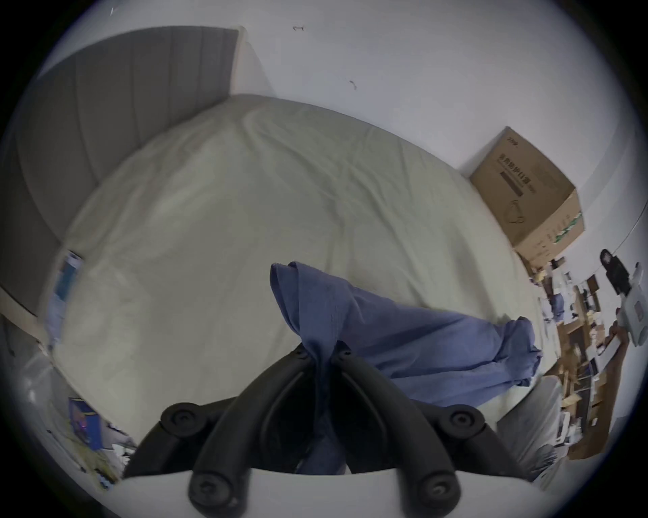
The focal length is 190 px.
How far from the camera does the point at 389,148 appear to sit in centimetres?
64.4

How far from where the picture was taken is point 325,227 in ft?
1.006

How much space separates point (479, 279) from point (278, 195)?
50.2 centimetres

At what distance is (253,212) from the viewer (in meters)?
0.283

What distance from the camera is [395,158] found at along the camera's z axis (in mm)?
596

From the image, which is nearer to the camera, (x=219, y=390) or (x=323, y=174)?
(x=219, y=390)

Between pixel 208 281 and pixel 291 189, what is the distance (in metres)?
0.218

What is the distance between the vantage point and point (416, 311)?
0.258 m

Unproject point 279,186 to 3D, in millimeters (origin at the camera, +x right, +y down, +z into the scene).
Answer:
(-82, -134, 330)

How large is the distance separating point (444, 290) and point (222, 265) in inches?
14.80

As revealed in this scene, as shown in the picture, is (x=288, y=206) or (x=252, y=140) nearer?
(x=288, y=206)

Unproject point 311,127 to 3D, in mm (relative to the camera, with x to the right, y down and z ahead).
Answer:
(-43, -436, 537)

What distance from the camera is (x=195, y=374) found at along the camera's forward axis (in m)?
0.150

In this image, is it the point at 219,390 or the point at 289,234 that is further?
the point at 289,234

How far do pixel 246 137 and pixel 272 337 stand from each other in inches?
18.72

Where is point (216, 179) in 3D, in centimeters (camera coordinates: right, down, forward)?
(-19.8, -14.9, 29.9)

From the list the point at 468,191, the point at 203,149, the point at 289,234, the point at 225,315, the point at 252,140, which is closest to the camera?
the point at 225,315

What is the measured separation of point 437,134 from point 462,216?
64.2 centimetres

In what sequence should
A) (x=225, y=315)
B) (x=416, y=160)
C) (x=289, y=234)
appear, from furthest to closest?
1. (x=416, y=160)
2. (x=289, y=234)
3. (x=225, y=315)

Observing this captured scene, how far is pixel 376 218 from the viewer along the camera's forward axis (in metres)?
0.359

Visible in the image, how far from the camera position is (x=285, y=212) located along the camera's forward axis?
300 millimetres

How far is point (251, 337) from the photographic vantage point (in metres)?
0.192

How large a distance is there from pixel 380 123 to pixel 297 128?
580 mm
